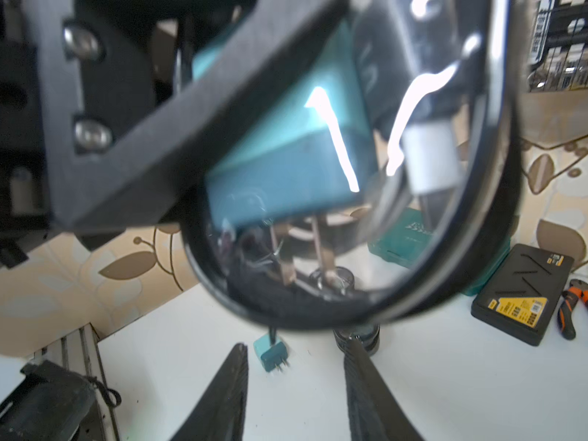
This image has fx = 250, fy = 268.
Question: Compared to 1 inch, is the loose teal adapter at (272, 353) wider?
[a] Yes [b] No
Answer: [a]

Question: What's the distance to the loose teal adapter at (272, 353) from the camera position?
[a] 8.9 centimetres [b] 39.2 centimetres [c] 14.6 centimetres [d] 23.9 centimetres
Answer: [b]

